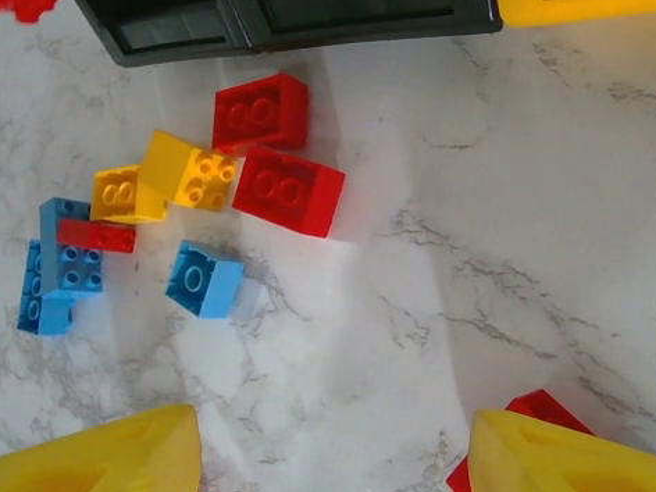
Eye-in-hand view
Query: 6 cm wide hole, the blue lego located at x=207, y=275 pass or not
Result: Yes
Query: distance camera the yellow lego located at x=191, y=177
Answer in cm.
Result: 28.5 cm
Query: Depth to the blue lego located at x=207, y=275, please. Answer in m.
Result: 0.276 m
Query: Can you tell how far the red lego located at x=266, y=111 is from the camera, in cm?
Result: 27.3 cm
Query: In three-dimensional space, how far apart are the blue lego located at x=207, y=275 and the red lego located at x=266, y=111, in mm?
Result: 87 mm
